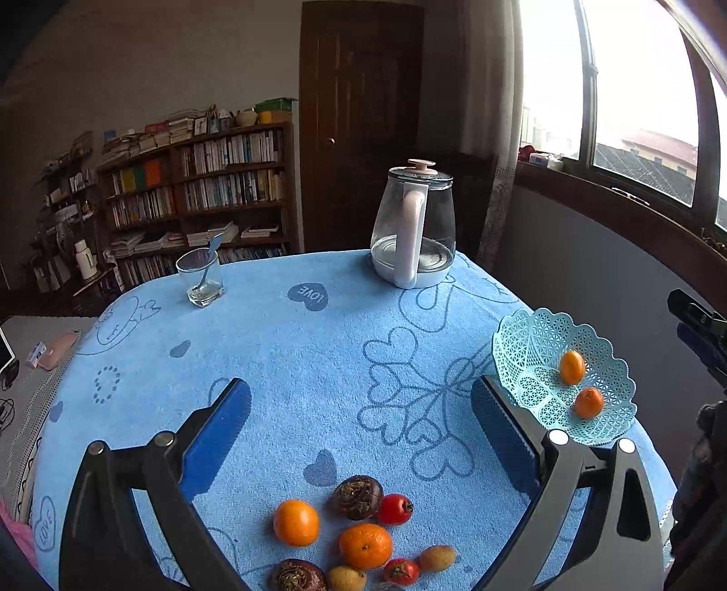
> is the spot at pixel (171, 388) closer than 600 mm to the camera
yes
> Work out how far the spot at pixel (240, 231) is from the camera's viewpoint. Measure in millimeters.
~1881 mm
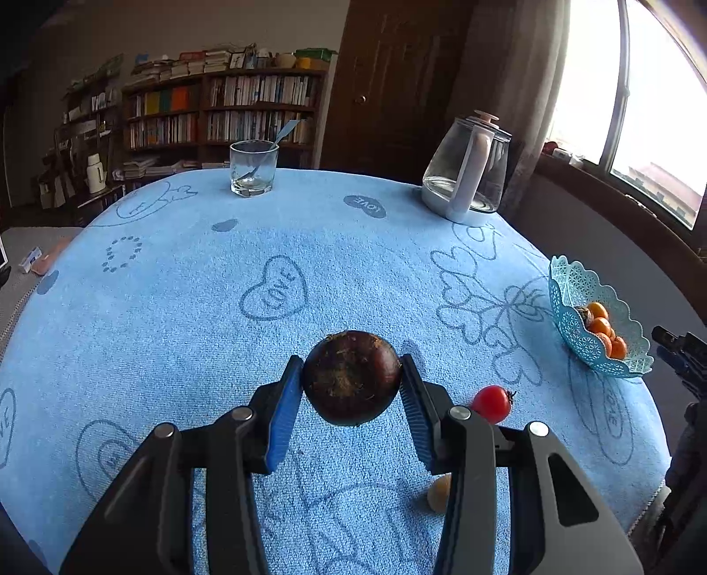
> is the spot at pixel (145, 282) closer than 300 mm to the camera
yes
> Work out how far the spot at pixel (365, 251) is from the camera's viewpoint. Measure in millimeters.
~303 mm
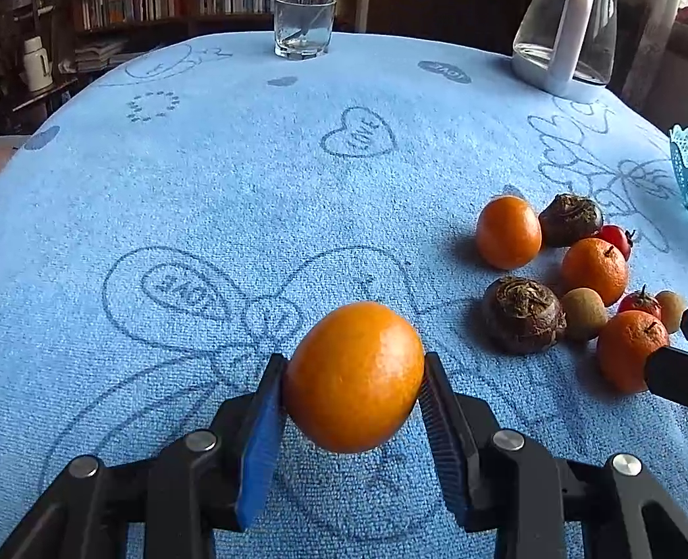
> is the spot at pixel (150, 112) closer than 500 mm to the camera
yes
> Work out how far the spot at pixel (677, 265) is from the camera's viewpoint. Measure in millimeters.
~228 mm
